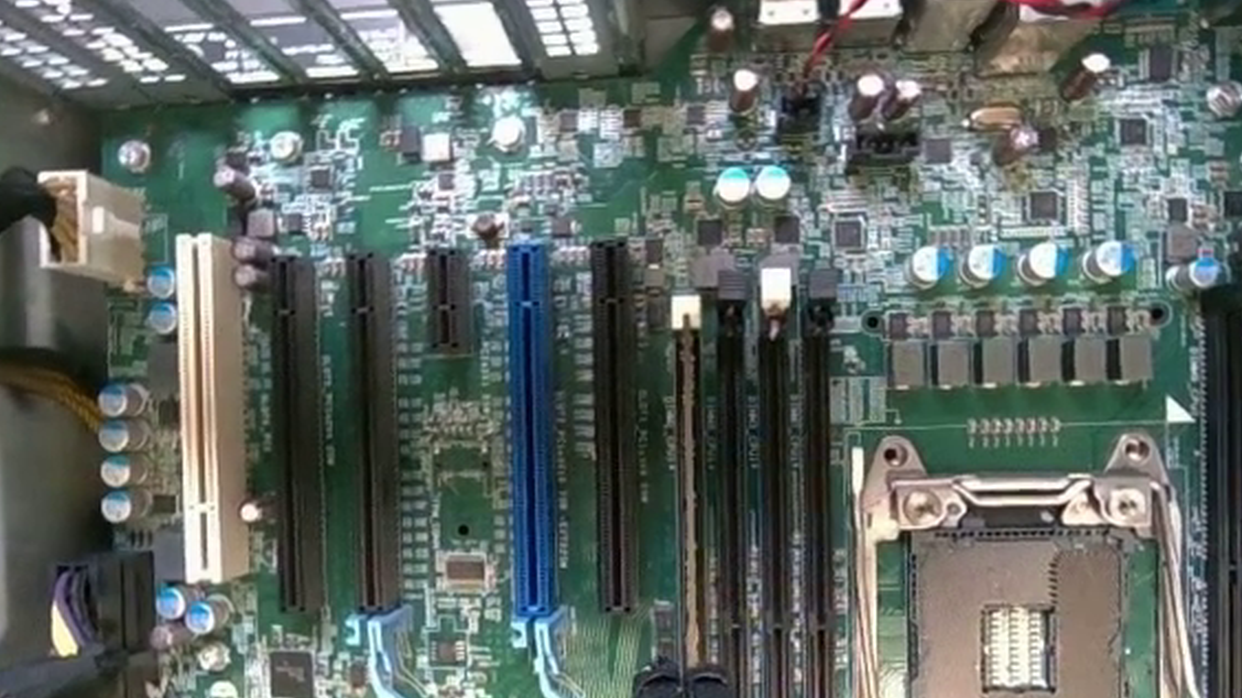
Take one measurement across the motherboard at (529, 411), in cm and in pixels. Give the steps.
True span ≈ 26.8 cm
Endpoints: (110, 419), (1206, 400)
Span in the image = √((1206 − 110)² + (419 − 400)²) = 1096 px
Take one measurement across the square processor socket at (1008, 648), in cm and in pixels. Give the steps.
True span ≈ 4.7 cm
Endpoints: (917, 648), (1119, 648)
Span in the image = 1119 − 917 = 202 px
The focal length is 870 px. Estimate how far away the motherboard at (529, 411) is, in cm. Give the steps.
Depth = focal length × true span ÷ span in the image = 870 × 26.8 ÷ 1096 = 21.3 cm
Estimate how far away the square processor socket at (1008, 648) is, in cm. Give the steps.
Depth = focal length × true span ÷ span in the image = 870 × 4.7 ÷ 202 = 20.2 cm
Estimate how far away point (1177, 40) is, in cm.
20.1
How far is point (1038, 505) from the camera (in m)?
0.203
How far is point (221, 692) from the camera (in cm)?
22.7
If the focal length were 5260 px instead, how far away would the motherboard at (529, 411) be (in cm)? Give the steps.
Depth = focal length × true span ÷ span in the image = 5260 × 26.8 ÷ 1096 = 128.6 cm
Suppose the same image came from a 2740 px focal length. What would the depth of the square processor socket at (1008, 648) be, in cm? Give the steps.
Depth = focal length × true span ÷ span in the image = 2740 × 4.7 ÷ 202 = 63.8 cm
